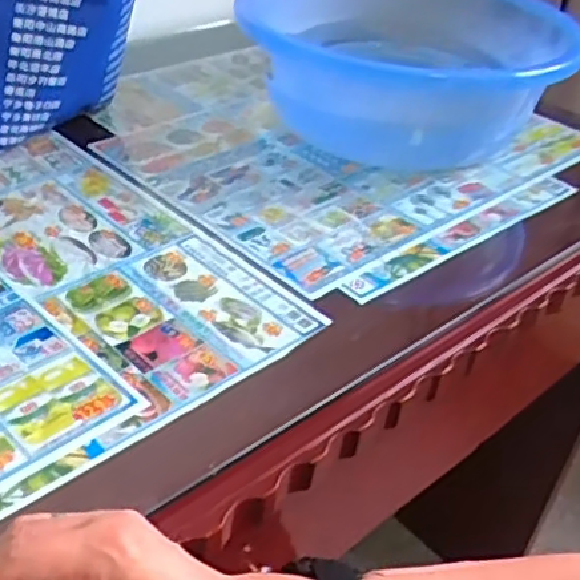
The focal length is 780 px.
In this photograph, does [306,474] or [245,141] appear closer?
[306,474]

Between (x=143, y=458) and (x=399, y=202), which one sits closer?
(x=143, y=458)

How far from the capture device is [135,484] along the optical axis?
419 mm

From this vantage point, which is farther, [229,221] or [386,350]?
[229,221]

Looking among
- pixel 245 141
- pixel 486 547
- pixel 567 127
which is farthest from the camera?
pixel 486 547

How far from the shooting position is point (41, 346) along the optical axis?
49.5cm

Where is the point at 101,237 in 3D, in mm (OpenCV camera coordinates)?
(-145, -41, 595)

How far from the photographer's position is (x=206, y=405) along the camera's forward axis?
18.52 inches

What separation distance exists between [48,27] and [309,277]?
29.6 centimetres

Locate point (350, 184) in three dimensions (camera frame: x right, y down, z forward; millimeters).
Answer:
(54, -95, 698)

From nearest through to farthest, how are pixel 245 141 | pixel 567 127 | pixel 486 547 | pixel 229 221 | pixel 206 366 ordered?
pixel 206 366 < pixel 229 221 < pixel 245 141 < pixel 567 127 < pixel 486 547

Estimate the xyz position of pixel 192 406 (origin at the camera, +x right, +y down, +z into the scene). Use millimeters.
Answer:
(-59, 70, 468)

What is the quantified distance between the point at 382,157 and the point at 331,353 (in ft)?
0.903

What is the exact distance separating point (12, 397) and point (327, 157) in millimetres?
380

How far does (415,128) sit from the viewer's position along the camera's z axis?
0.704m

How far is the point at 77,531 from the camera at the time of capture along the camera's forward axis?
0.325 m

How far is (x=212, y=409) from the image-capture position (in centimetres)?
46.9

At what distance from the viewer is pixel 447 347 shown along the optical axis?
53.9 centimetres

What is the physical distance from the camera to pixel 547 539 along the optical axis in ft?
4.672

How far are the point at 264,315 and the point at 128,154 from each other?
254mm

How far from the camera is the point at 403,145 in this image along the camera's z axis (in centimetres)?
72.3

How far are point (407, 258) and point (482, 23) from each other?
1.147ft

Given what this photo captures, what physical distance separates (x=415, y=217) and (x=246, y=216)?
0.145 metres
